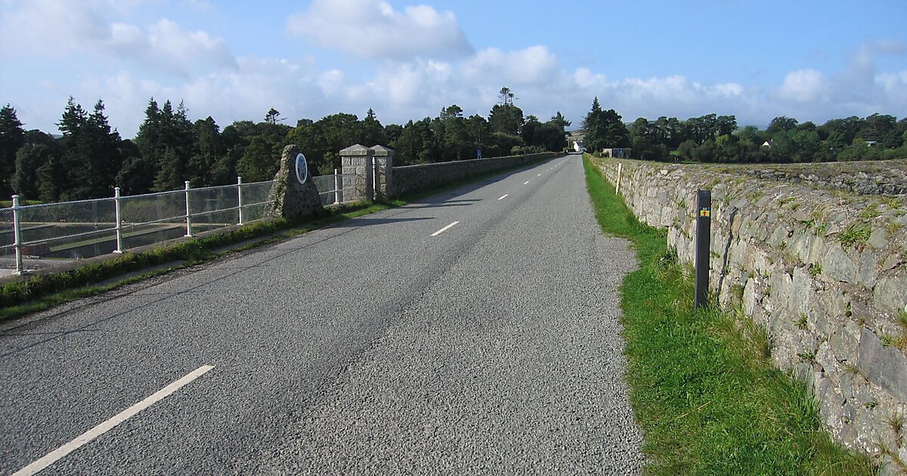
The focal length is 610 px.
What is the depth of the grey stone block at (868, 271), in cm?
317.8
